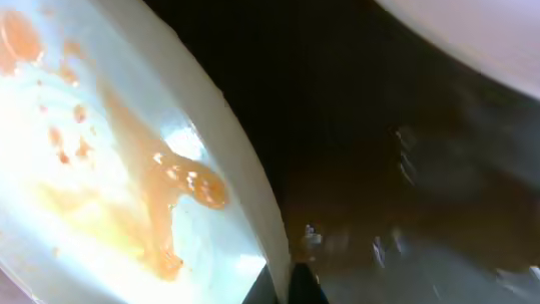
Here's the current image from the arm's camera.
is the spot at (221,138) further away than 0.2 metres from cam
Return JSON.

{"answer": false}

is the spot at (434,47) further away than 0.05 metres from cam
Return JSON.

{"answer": true}

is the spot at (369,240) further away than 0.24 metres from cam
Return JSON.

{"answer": false}

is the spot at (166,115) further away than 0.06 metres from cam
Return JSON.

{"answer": true}

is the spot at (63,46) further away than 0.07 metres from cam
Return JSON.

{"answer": true}

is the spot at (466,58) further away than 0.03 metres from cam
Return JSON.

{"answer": true}

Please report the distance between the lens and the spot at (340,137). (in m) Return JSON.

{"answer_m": 0.092}

